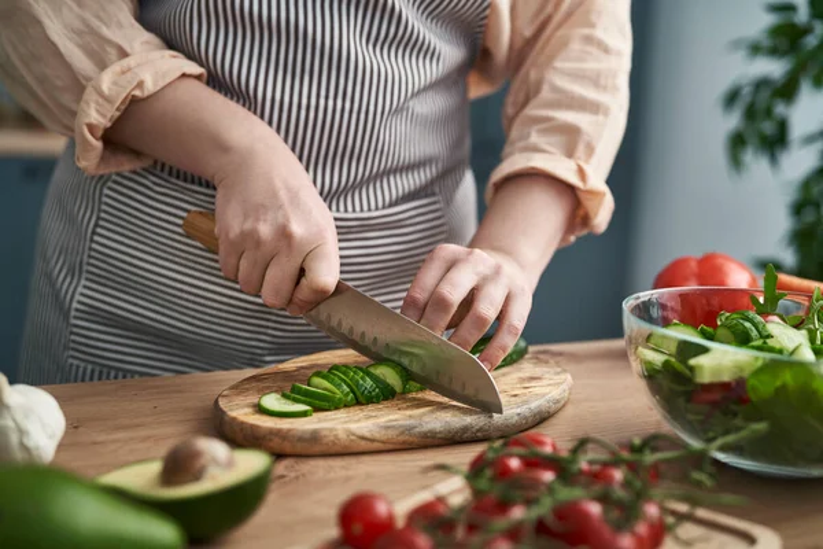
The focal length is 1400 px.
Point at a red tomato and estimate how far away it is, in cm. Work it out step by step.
Position in the image: (707, 272)
Edges: (657, 275), (753, 273)
Apparent span = √((753 − 657)² + (275 − 273)²) = 96 px
Real span ≈ 8.7 cm
Depth = focal length × real span ÷ apparent span = 1400 × 8.7 ÷ 96 = 126.9 cm
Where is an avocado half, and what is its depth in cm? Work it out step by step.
Position in the image: (199, 494)
Edges: (96, 481), (265, 493)
Apparent span = √((265 − 96)² + (493 − 481)²) = 169 px
Real span ≈ 9.7 cm
Depth = focal length × real span ÷ apparent span = 1400 × 9.7 ÷ 169 = 80.4 cm
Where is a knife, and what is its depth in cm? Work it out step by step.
Position in the image: (386, 335)
Edges: (183, 223), (501, 401)
Apparent span = √((501 − 183)² + (401 − 223)²) = 364 px
Real span ≈ 27.5 cm
Depth = focal length × real span ÷ apparent span = 1400 × 27.5 ÷ 364 = 105.8 cm
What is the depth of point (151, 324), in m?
1.228
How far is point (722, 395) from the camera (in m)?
0.891
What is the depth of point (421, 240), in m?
1.286
